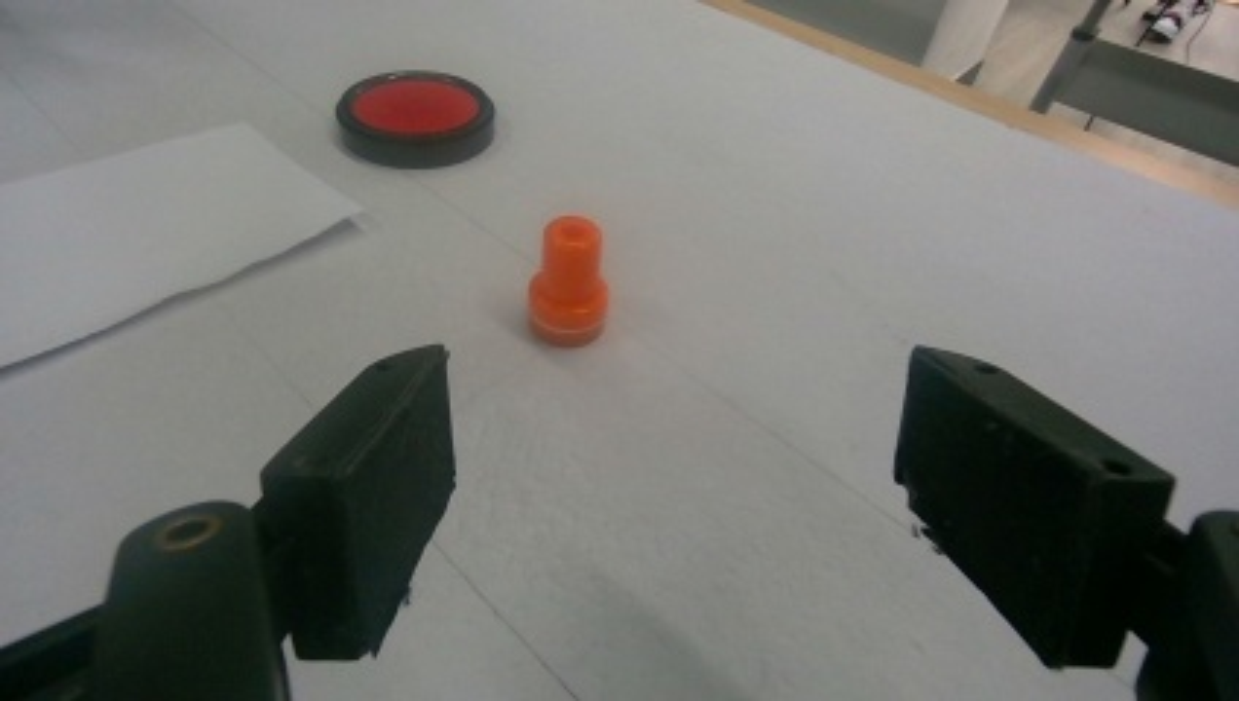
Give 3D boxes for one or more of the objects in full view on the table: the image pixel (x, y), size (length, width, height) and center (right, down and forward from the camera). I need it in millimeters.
1. orange plastic piece: [568, 299], [22, 22, 37], [-16, -18, 198] mm

